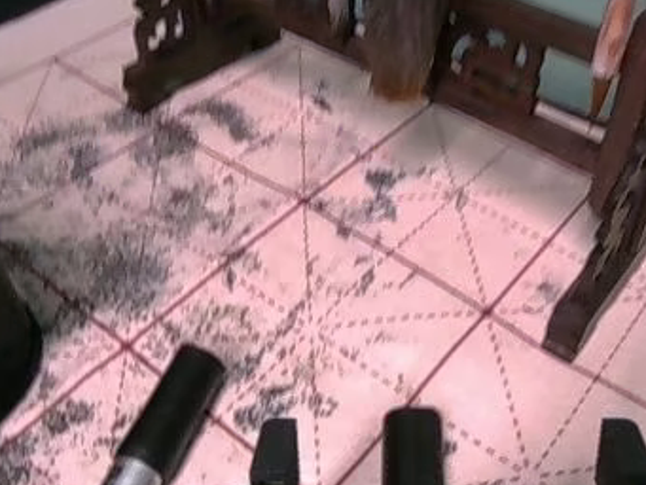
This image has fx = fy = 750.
**Question:** Depth of the surface at (287, 209) minus depth of the surface at (605, 235)? Roughly is fine.
**Answer:** Just about 95 millimetres.

**Question:** Depth of the surface at (260, 249) minus depth of the surface at (137, 434)? Roughly is fine.
**Answer:** Just about 74 millimetres.

**Question:** Depth of the surface at (220, 29) minus depth of the surface at (125, 249)? Roughly is fine.
**Answer:** Just about 75 millimetres.

**Question:** How far apart are the surface at (125, 249) and the surface at (260, 249) in real space, point to point? Roughly is fine.
**Answer:** Approximately 58 millimetres.

**Question:** For this image, determine the depth of the surface at (209, 154). Roughly is fine.
**Answer:** Roughly 373 millimetres from the viewpoint.

